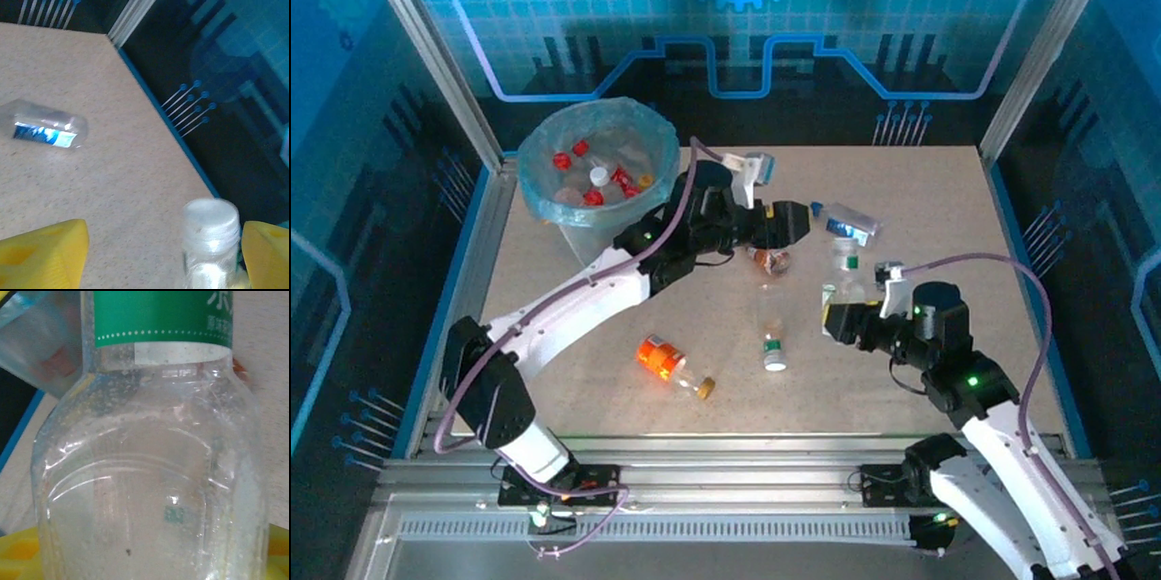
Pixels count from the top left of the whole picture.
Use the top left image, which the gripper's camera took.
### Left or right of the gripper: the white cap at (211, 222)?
From the hand's current position, the white cap at (211, 222) is to the right.

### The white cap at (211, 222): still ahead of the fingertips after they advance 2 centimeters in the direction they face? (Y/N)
Y

